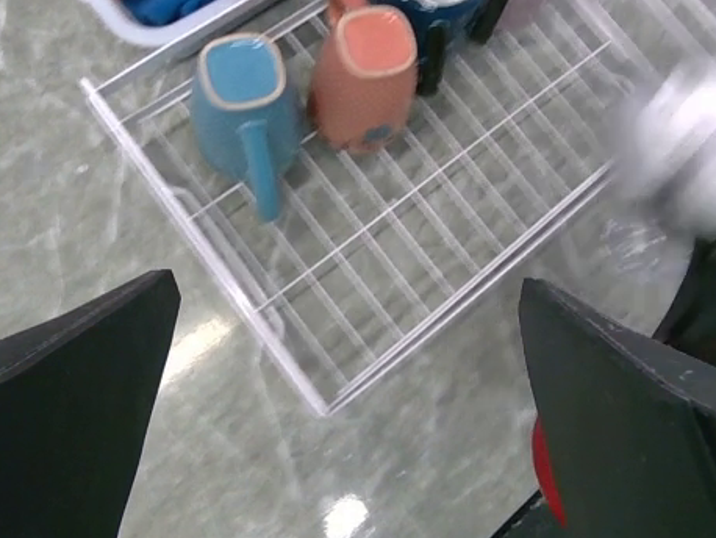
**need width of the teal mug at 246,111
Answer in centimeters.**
The teal mug at 246,111: about 7.2cm.

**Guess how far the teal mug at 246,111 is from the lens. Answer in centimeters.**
I'd estimate 37.3cm.

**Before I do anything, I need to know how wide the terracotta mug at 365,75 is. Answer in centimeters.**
6.7cm

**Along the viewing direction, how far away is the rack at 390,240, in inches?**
Approximately 20.4in.

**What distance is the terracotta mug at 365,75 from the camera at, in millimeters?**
The depth is 390mm.

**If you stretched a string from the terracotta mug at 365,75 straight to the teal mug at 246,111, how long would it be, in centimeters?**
Roughly 7.8cm.

